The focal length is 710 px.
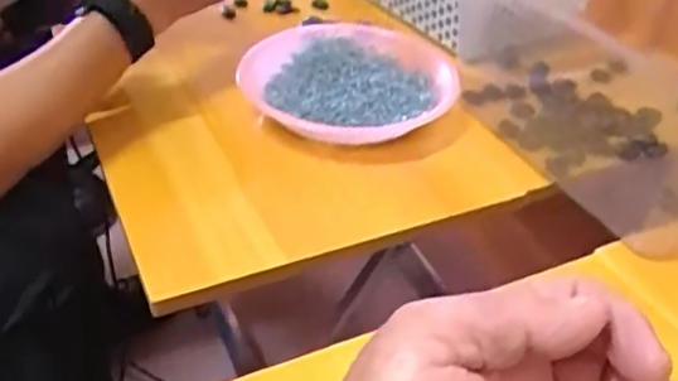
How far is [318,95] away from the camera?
0.649m

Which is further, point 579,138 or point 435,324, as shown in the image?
point 579,138

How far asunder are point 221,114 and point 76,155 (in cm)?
13.7

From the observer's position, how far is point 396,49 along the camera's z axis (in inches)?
27.60

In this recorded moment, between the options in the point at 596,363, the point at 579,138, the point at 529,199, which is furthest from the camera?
the point at 579,138

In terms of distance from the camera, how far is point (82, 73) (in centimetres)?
58.1

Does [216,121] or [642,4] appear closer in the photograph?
[216,121]

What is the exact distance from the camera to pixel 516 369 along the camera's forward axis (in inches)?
8.30

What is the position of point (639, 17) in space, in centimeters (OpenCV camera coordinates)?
(31.1, -18.0, 73.2)

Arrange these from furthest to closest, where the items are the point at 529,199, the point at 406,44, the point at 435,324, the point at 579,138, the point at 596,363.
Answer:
the point at 406,44 > the point at 579,138 > the point at 529,199 > the point at 596,363 > the point at 435,324

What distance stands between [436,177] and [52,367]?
379 millimetres

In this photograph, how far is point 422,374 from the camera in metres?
0.191

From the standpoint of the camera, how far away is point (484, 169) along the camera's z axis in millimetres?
674

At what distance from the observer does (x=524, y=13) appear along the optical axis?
0.712 metres

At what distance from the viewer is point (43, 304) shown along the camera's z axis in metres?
0.559

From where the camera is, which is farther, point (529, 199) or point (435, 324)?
point (529, 199)

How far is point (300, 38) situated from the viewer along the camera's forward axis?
0.697 metres

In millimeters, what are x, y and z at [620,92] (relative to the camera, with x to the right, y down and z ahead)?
(287, -100, 720)

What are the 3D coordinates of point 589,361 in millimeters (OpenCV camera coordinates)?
(80, 55, 227)

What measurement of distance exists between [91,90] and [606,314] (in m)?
0.512

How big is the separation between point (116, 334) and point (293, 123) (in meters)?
0.237

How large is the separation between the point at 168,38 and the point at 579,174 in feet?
1.249

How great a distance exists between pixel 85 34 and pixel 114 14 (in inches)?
1.31
